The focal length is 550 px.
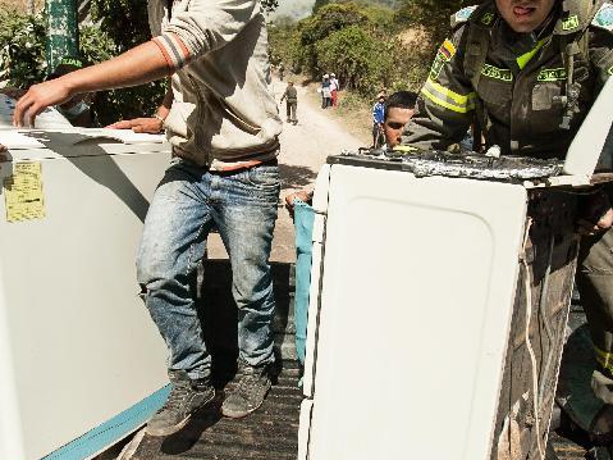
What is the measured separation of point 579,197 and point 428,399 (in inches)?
34.3

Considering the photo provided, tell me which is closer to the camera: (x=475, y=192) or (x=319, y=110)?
(x=475, y=192)

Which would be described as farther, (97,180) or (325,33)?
(325,33)

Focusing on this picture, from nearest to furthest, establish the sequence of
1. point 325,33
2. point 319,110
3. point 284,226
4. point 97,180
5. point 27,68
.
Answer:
point 97,180, point 27,68, point 284,226, point 319,110, point 325,33

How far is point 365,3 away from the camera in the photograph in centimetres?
5527

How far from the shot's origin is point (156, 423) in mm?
2106

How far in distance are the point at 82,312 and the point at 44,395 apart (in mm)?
326

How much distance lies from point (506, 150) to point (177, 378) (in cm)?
162

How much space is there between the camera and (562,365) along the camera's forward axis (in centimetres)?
258

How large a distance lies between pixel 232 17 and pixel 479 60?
3.15 feet

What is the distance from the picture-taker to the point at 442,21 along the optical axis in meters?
12.8

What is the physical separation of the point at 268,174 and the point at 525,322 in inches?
48.1

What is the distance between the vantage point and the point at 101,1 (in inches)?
185

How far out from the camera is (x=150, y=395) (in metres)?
2.53

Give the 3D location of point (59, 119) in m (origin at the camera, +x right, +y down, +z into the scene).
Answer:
(-1.07, -0.48, 2.34)

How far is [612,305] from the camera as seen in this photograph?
2.03 m

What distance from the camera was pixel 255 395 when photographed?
2.44m

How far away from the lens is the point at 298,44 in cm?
4137

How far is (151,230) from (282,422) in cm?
102

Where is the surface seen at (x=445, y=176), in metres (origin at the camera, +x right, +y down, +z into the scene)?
(0.36, -0.14, 1.44)

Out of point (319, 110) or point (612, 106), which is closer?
point (612, 106)

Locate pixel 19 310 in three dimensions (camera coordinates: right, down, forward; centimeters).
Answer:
(-100, 28, 189)

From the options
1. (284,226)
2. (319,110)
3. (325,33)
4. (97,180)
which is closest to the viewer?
(97,180)
